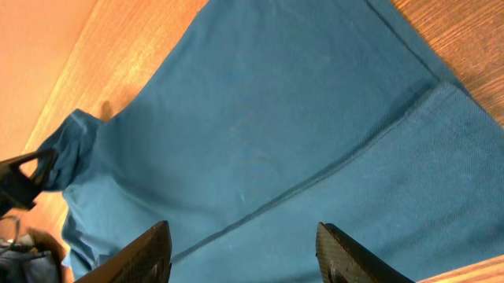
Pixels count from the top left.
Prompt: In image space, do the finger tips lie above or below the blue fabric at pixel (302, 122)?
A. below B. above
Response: A

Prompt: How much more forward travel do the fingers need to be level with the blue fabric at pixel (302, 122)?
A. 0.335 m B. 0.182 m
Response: B

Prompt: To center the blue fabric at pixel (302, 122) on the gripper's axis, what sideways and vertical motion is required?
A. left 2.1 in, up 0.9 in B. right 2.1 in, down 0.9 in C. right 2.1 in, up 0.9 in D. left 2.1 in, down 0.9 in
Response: B

